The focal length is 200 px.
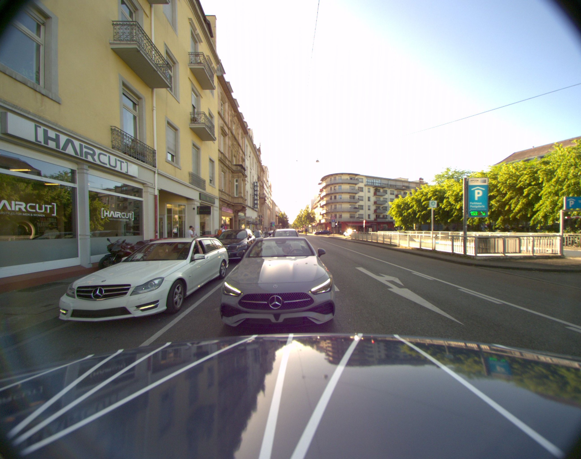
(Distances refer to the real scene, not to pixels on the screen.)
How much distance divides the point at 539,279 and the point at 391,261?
4741mm

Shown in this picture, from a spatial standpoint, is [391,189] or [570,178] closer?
[570,178]

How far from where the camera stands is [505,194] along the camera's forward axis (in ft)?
67.2

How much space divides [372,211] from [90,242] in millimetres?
67372

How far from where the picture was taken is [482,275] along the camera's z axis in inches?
298

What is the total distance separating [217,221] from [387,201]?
64125 mm

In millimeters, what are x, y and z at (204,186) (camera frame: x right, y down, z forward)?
(-6723, -3495, 15758)

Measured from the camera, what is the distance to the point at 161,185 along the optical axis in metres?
10.7

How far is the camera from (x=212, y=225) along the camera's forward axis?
1802cm

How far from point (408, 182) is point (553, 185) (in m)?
63.5

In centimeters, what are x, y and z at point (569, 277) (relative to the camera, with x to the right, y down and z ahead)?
(941, 156, 691)

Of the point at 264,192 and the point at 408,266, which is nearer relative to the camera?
the point at 408,266

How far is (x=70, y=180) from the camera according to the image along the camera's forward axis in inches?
259

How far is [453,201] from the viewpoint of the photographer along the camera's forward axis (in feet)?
79.2

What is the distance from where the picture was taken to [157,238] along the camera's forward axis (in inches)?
405

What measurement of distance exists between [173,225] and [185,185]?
438 cm

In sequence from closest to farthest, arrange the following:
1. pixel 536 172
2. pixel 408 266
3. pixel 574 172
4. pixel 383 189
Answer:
1. pixel 408 266
2. pixel 574 172
3. pixel 536 172
4. pixel 383 189

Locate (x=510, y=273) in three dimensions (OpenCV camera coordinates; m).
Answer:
(8.26, 1.56, 7.70)

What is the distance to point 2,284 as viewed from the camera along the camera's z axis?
491cm

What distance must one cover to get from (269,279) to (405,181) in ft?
266

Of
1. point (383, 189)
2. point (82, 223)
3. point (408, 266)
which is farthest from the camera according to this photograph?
point (383, 189)

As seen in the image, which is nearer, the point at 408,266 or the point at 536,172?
the point at 408,266

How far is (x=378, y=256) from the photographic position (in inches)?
478
